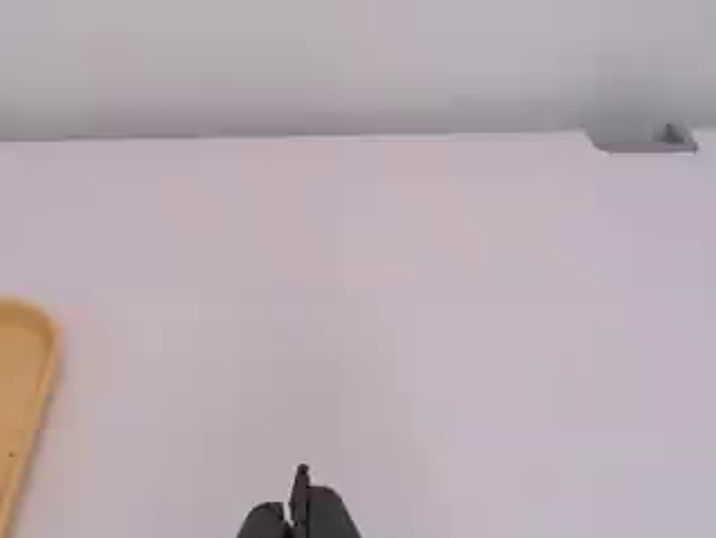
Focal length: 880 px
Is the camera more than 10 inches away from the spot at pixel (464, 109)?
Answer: yes
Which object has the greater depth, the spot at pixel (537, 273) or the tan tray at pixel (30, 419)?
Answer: spot at pixel (537, 273)
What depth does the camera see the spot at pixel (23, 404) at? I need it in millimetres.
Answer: 356
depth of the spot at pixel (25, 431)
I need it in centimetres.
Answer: 33.8
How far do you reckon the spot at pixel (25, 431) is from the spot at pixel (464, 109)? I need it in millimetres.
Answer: 370
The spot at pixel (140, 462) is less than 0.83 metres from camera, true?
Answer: yes
